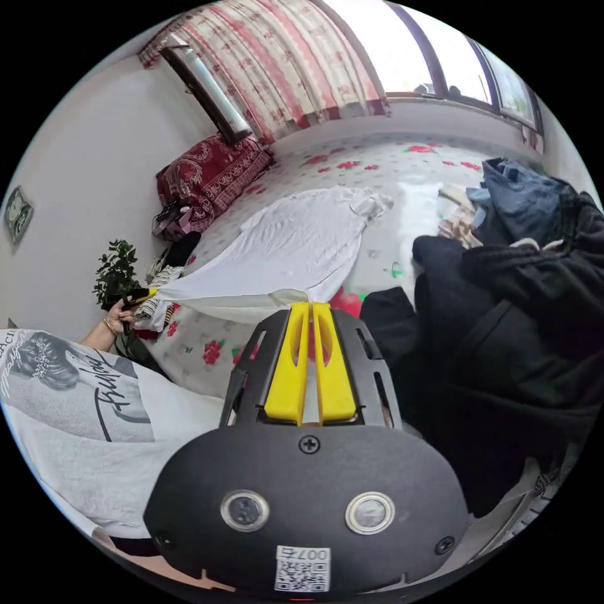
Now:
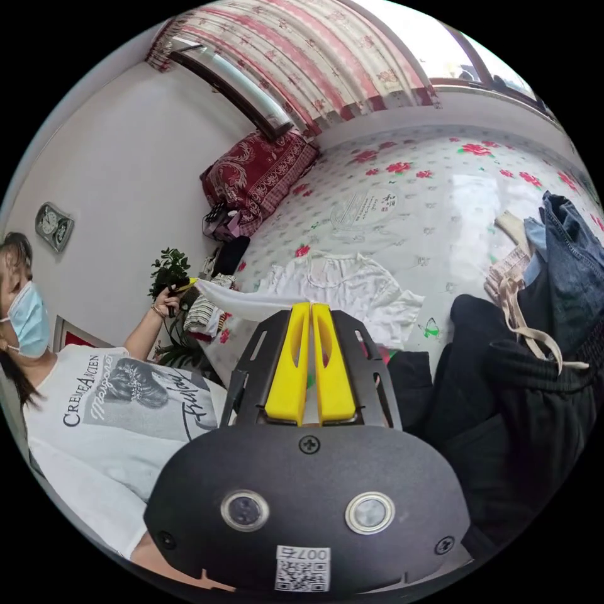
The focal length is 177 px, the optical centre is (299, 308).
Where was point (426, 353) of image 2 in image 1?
[399, 287]
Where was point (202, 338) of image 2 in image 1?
[148, 335]
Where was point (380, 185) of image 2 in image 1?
[331, 177]
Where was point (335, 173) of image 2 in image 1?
[288, 173]
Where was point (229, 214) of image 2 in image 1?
[182, 210]
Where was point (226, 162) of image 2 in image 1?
[185, 159]
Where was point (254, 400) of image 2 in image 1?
on the gripper
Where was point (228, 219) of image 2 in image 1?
[179, 215]
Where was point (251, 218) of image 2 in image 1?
[203, 215]
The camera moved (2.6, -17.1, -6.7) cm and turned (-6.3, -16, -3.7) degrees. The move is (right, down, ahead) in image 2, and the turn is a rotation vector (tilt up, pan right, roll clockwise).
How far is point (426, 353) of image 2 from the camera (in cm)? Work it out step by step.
Match in image 1: (399, 287)
Lens distortion: too large to triangulate
Estimated depth: about 35.1 cm
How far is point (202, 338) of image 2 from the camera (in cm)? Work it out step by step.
Match in image 1: (148, 335)
Lens distortion: too large to triangulate
Estimated depth: about 97.0 cm
